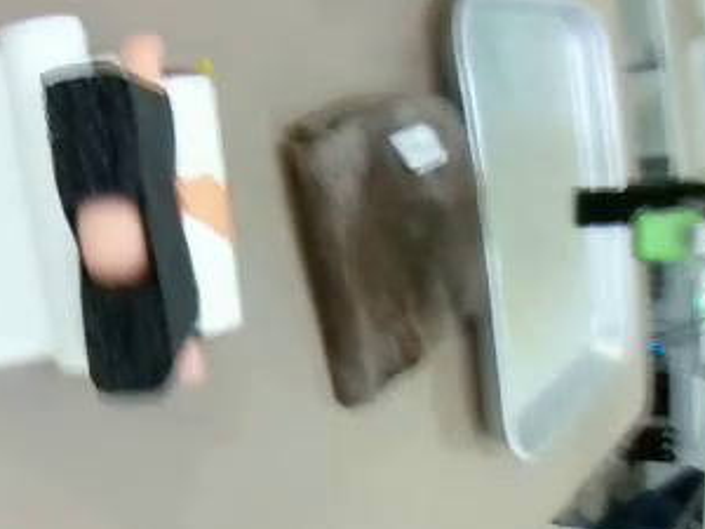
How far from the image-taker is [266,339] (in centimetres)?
44.2

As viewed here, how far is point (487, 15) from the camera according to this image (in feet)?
2.11

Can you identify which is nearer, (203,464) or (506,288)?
(203,464)

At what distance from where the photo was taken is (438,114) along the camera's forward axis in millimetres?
535

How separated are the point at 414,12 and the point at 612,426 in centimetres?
52.7

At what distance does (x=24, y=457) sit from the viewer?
1.055ft

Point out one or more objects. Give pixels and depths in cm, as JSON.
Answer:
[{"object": "roller", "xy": [118, 219], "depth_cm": 18.3}]

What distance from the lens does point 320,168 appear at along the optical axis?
44.6 cm

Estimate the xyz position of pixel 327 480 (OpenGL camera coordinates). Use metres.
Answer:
(-0.013, -0.124, -0.484)

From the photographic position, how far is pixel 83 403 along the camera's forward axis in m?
0.35

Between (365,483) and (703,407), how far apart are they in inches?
66.34

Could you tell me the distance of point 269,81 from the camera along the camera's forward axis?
0.45 m

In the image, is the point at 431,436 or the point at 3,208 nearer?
the point at 3,208

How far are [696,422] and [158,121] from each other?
1.98 m

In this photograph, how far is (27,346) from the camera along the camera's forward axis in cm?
25.9

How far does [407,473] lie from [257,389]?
0.16 m

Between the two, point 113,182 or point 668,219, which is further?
point 668,219

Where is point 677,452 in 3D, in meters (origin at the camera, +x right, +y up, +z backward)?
(0.796, -0.437, -1.937)
